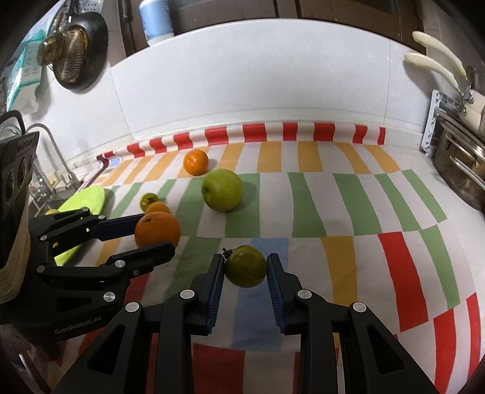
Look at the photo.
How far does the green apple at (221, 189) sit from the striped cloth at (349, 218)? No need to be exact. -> Measured point to point, the striped cloth at (349, 218) and the green apple at (221, 189) are 147 millimetres apart.
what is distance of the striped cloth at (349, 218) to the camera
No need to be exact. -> Relative to the camera, the striped cloth at (349, 218) sits at a depth of 190 millimetres.
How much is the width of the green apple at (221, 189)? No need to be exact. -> The breadth of the green apple at (221, 189) is about 48 millimetres.
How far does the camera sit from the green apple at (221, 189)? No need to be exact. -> The depth of the green apple at (221, 189) is 194 millimetres.
